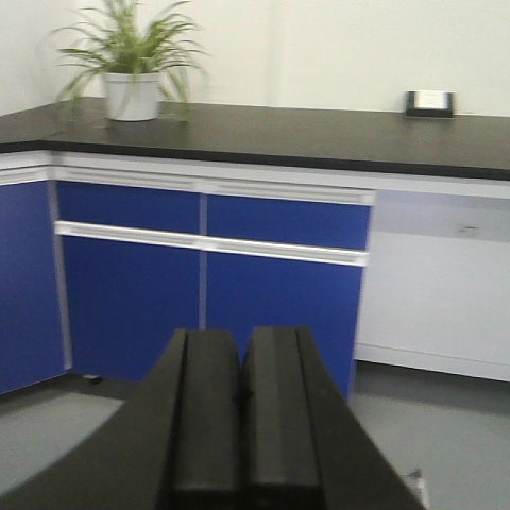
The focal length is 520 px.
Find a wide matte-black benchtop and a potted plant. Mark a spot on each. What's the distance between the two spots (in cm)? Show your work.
Wide matte-black benchtop: at (392, 137), depth ≈ 132.6 cm
Potted plant: at (118, 50), depth ≈ 145.5 cm
Gap in the image plane ≈ 77.0 cm
Depth gap = 145.5 - 132.6 = 12.9 cm
Straight-line distance = sqrt(gap in the image plane^2 + depth gap^2) = sqrt(77.0^2 + 12.9^2) = 78.1 cm
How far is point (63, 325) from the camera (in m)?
1.445
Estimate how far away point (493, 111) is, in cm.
167.3
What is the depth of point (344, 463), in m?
0.074
